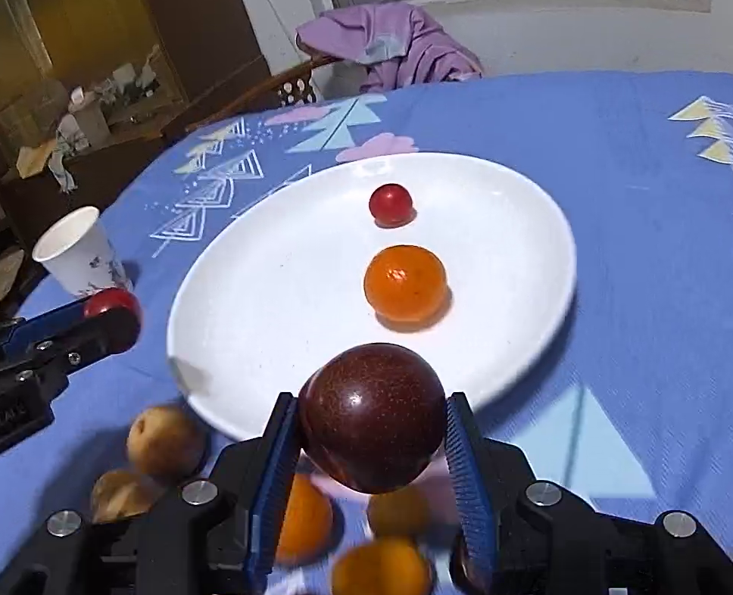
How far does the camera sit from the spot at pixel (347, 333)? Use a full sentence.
The image puts the spot at pixel (347, 333) at a depth of 28.2 cm.
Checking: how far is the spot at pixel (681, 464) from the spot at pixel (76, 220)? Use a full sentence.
A string stretched from the spot at pixel (681, 464) to the spot at pixel (76, 220) would measure 48.5 cm.
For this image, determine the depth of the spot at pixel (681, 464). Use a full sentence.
The range from the camera to the spot at pixel (681, 464) is 17.0 cm.
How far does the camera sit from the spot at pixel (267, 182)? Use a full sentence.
Along the camera's viewing axis, the spot at pixel (267, 182) is 47.3 cm out.
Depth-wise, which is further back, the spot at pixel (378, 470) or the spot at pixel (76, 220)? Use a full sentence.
Between the spot at pixel (378, 470) and the spot at pixel (76, 220), the greater distance from the camera belongs to the spot at pixel (76, 220).
